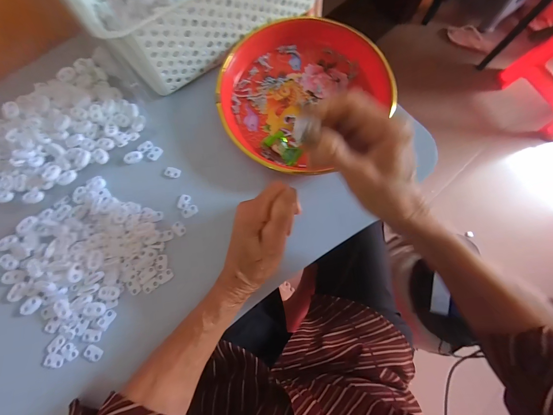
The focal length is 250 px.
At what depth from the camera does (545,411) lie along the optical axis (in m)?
0.206

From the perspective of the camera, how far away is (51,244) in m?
0.292

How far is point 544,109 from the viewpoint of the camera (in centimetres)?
114.4

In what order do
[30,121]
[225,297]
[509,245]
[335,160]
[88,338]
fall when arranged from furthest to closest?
[509,245], [30,121], [88,338], [225,297], [335,160]

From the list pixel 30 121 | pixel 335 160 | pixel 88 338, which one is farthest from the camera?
pixel 30 121

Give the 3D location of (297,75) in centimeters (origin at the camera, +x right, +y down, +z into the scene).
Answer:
(2.9, -18.3, 35.3)

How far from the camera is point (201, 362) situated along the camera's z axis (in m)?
0.254

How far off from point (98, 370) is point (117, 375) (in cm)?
2.1

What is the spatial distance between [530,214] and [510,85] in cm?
69.4

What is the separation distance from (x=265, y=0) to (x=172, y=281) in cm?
36.1

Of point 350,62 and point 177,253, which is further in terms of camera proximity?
point 350,62

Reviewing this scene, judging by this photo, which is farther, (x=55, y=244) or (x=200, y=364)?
(x=55, y=244)

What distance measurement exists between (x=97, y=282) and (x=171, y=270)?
0.082 metres

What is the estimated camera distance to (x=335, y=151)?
7.87 inches

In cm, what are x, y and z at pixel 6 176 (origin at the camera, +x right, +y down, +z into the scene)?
(-33.2, -3.8, 31.4)

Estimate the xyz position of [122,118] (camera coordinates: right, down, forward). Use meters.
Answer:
(-0.201, -0.116, 0.332)

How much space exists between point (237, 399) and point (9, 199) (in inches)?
15.34

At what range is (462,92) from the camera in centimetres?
143.6

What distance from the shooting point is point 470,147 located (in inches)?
59.85

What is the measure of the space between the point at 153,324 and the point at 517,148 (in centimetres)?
180.3

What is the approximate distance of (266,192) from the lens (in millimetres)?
246

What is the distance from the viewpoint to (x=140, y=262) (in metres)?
0.297

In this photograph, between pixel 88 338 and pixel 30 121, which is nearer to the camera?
pixel 88 338
